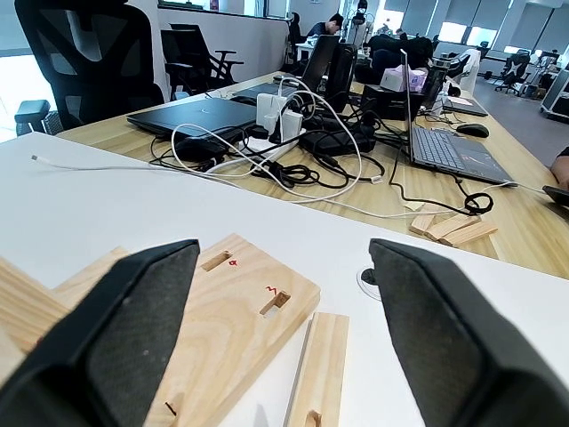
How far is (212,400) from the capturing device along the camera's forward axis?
0.195m

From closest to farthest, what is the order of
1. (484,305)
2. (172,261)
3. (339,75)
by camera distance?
(484,305)
(172,261)
(339,75)

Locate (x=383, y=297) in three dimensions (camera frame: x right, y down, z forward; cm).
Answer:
(3.4, 2.3, 9.3)

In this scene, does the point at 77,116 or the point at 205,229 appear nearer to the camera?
the point at 205,229

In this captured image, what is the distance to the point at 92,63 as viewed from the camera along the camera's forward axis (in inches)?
47.43

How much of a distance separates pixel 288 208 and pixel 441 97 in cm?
108.9

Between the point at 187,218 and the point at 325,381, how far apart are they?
29.0 cm

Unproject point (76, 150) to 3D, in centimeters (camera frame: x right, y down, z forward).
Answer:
(-40.5, -15.3, 52.6)

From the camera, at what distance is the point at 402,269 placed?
8.0 cm

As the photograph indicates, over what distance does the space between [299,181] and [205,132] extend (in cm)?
26.7

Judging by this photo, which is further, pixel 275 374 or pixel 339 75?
pixel 339 75

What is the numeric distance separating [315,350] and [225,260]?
138 mm

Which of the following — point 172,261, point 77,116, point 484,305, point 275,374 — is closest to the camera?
point 484,305

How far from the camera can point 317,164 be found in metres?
0.626

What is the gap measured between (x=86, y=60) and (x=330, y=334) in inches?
61.36

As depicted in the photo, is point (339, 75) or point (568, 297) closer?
point (568, 297)

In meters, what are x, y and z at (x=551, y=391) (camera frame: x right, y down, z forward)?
(0.041, 0.025, 0.041)

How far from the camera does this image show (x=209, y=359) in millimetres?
217

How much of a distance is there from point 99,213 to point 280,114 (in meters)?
0.416

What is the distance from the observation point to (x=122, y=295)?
0.063 metres

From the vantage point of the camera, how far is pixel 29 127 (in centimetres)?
95.6

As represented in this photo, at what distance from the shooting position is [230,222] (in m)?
0.407

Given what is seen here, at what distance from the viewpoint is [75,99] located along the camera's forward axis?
1179 millimetres
